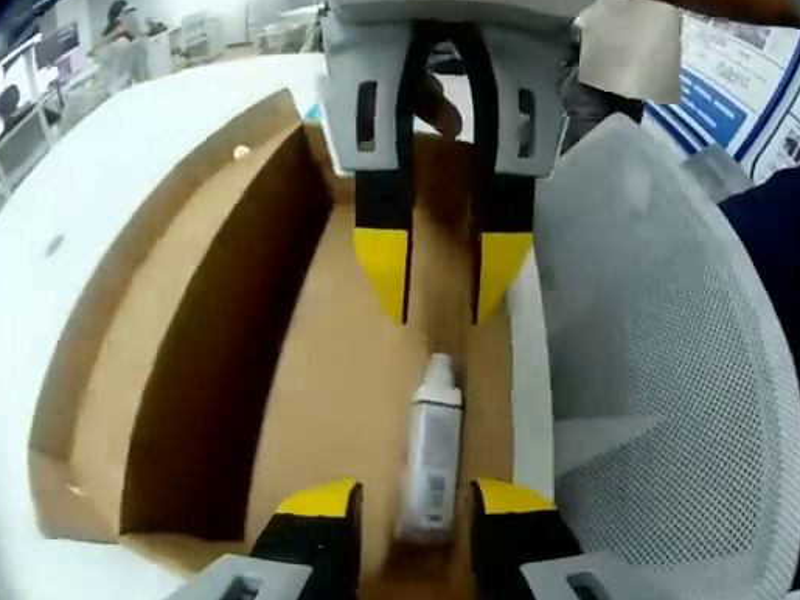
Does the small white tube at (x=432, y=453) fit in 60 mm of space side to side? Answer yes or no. Yes.
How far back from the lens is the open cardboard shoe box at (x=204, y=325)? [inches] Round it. 6
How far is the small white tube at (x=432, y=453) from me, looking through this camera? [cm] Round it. 17
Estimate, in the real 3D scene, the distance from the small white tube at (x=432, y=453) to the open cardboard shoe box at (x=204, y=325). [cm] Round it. 14
